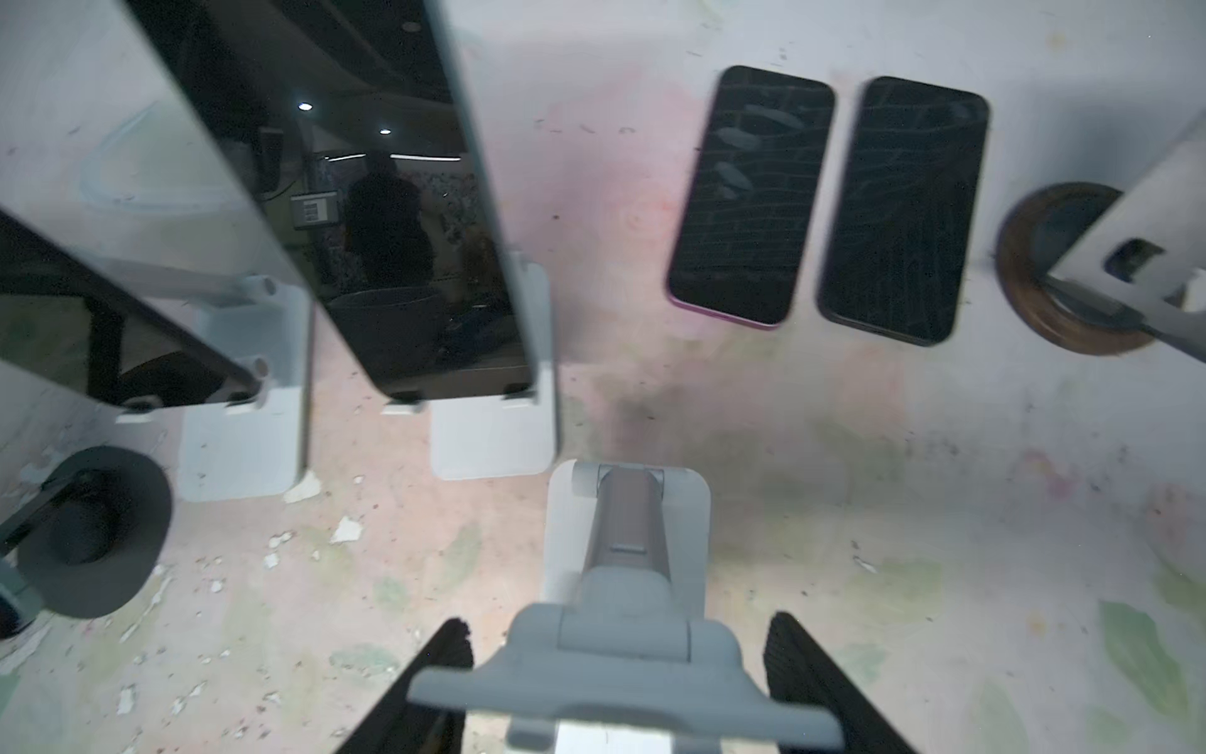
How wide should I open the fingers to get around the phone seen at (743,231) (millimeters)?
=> I'd estimate 69mm.
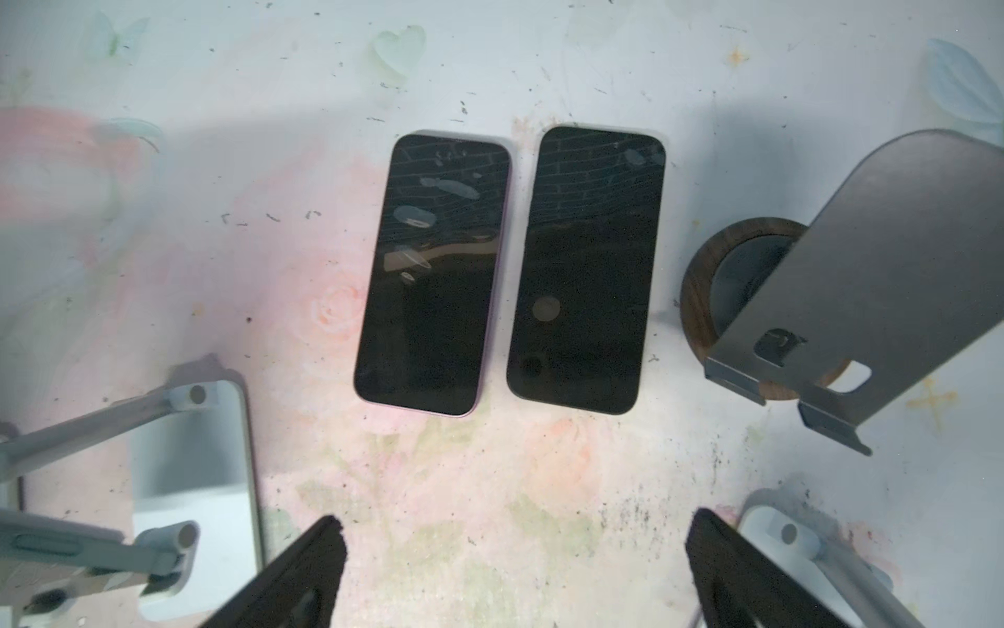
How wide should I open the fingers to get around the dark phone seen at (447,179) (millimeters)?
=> I'd estimate 69mm.
